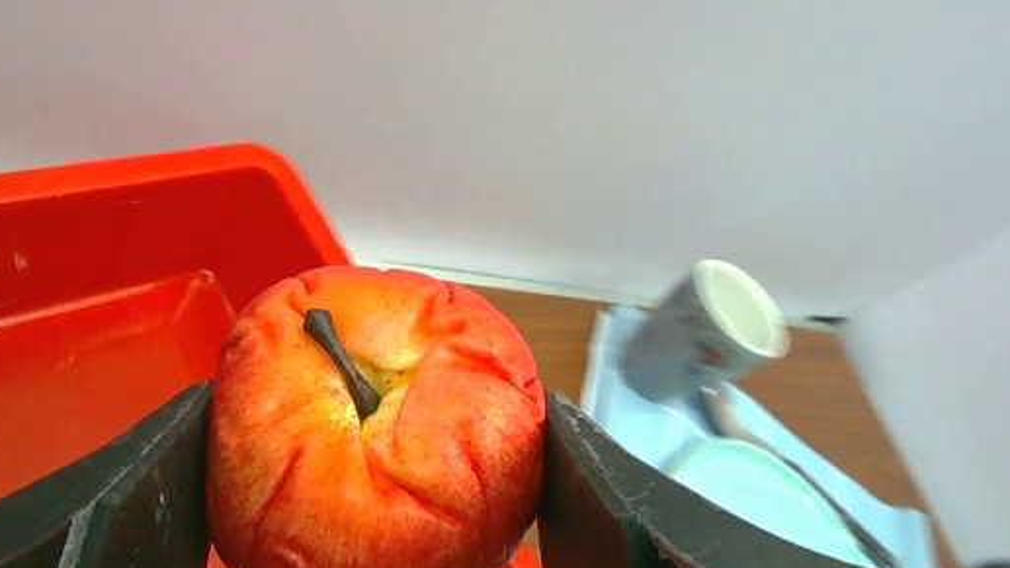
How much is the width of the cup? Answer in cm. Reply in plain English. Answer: From the image, the width of the cup is estimated at 6.3 centimeters.
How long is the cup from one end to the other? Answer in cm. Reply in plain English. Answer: End to end, the cup spans about 10.0 centimeters.
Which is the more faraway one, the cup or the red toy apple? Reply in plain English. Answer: Of the pair the cup and the red toy apple, the one farther out is the cup.
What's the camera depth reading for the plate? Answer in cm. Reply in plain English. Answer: In this image, the depth of the plate is roughly 50.4 centimeters.
